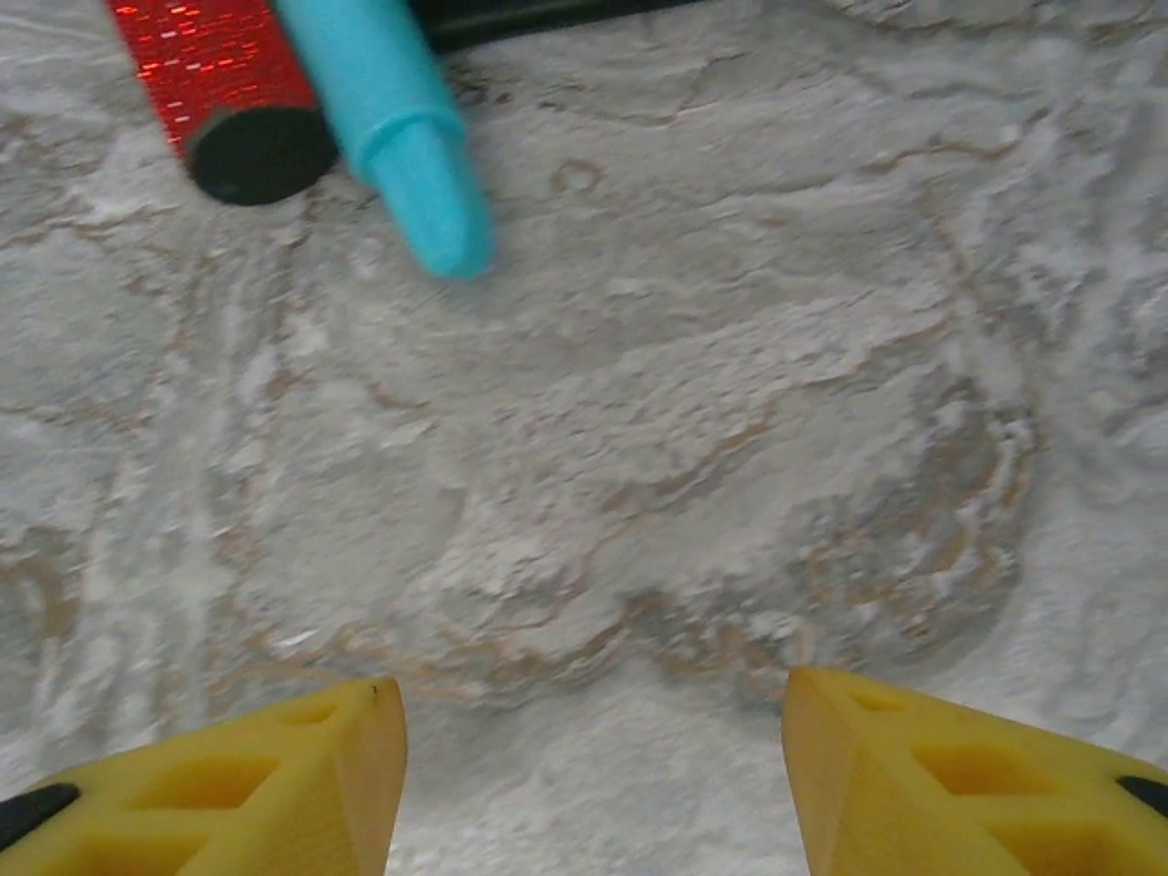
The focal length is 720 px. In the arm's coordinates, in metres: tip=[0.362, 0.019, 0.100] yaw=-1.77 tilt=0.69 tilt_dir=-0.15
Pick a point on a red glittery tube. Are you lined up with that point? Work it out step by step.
Red glittery tube: at (225, 81)
Going straight down, the gripper lands at: (607, 666)
Gap right in the picture ≈ -0.088 m
Gap up in the picture ≈ 0.138 m
Picture right, in the arm's axes = (cos(yaw), sin(yaw)) = (cos(-1.77), sin(-1.77)) = (-0.198, -0.980)
Picture up, in the arm's axes = (-sin(yaw), cos(yaw)) = (0.980, -0.198)
Move = gap right × picture right + gap up × picture up = -0.088 × (-0.198, -0.980) + 0.138 × (0.980, -0.198) = (0.153, 0.059) m
Goal = tip + move = (0.362, 0.019) + (0.153, 0.059) = (0.515, 0.078) m
Length of the move = √(0.153² + 0.059²) = 0.164 m
Lined up (within 0.02 m)? 0.164 ≥ 0.02, so no
